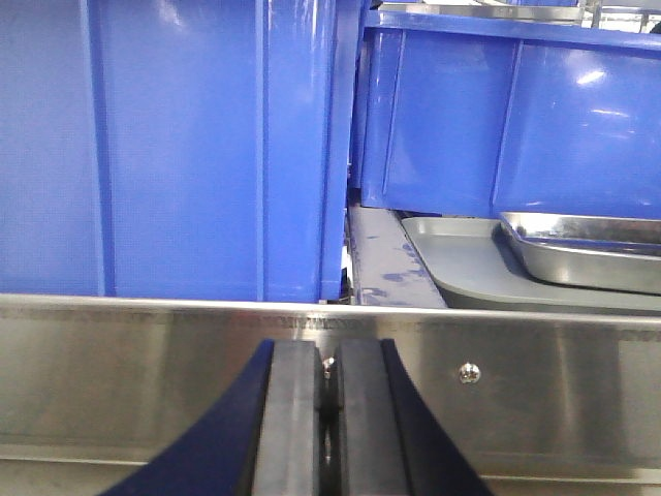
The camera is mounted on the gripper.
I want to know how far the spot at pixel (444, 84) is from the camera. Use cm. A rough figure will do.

44

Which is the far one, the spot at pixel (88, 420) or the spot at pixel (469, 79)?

spot at pixel (469, 79)

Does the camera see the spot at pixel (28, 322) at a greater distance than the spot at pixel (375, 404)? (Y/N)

Y

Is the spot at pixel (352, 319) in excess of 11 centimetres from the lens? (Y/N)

Y

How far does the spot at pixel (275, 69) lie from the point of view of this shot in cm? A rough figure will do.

21

